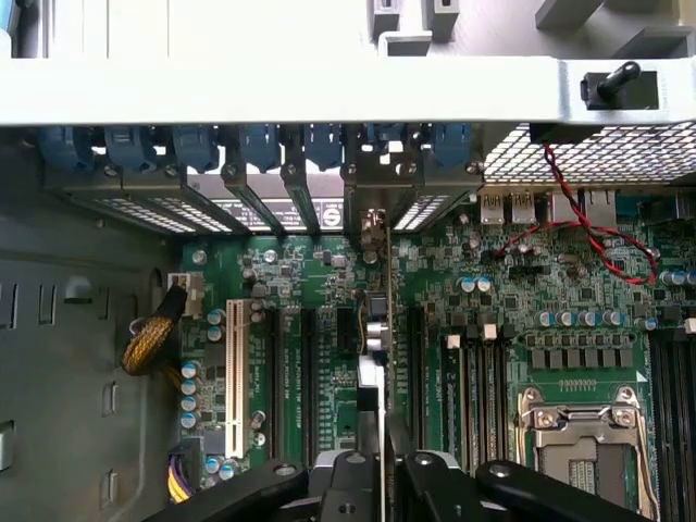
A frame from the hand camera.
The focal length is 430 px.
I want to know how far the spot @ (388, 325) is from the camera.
17.8 cm

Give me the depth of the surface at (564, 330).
25.2 cm

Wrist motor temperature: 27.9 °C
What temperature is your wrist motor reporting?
My wrist motor is reporting 27.9 °C.

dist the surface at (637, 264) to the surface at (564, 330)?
6.1 cm

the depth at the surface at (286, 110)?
10.4 cm

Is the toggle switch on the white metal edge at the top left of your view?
No, it's at the top right.

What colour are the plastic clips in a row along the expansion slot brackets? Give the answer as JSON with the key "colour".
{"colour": "blue"}

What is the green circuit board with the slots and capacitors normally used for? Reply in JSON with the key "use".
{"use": "connecting a computer's components so they can work together"}

